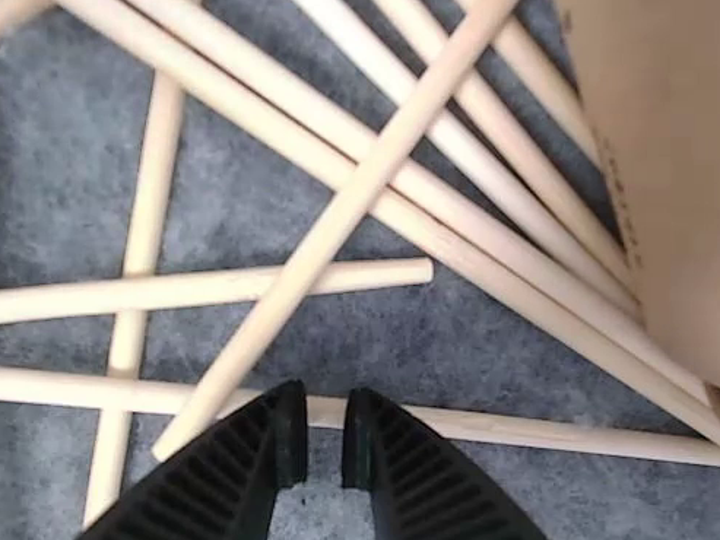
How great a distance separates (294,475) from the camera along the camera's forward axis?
0.109 metres

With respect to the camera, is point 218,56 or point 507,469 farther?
point 507,469

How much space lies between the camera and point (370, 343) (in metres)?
0.128

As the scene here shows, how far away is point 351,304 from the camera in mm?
126

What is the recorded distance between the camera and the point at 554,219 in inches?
4.90

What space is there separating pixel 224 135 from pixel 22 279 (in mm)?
44

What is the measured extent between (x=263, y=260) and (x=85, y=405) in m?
0.041

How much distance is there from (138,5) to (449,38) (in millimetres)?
52

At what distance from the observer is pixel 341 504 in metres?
0.131

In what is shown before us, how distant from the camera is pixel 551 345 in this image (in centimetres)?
13.2

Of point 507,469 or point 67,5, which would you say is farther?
point 507,469

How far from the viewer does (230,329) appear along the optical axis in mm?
124

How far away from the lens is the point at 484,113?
0.395 ft

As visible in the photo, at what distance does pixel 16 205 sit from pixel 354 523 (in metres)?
0.088

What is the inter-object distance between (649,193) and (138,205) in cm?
8.3

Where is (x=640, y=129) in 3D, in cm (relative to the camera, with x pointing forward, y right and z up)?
(8.9, 3.7, 1.9)

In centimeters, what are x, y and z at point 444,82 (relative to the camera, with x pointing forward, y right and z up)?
(11.7, 1.5, 3.3)

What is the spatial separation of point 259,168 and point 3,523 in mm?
84

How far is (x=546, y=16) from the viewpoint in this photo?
0.409ft

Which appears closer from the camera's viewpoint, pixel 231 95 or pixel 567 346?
pixel 231 95

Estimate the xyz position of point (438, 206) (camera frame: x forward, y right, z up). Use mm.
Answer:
(119, 14, 11)
